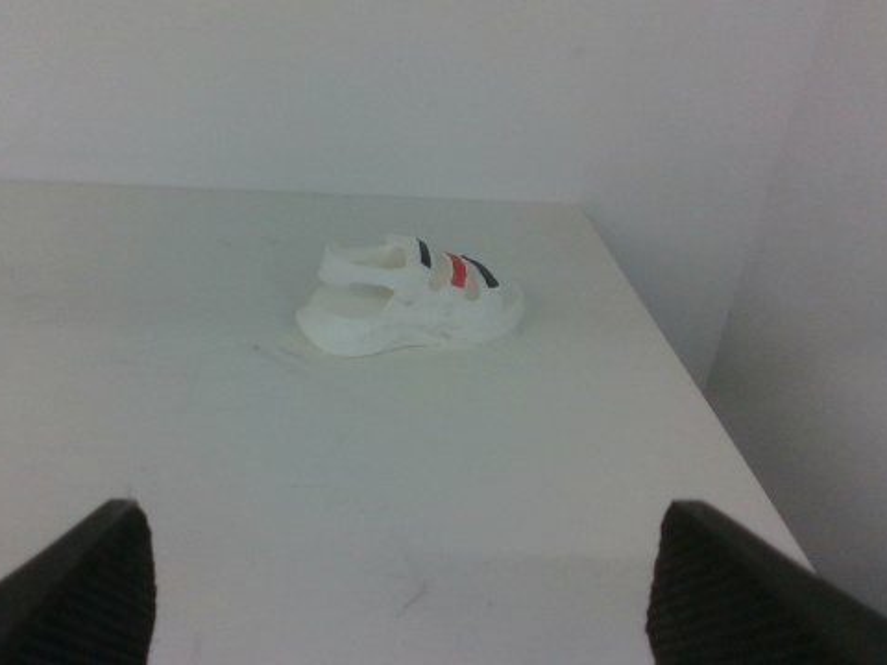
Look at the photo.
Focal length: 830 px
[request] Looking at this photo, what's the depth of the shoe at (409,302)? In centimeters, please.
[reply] Close to 45.1 cm.
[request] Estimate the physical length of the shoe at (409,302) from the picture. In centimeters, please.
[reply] Maybe 10.6 cm.
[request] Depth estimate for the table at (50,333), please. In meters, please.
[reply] It's roughly 0.454 m from the lens.
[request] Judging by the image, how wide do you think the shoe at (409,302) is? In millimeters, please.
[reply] 61 mm wide.
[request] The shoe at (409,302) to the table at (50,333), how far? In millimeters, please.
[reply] Just about 195 mm.
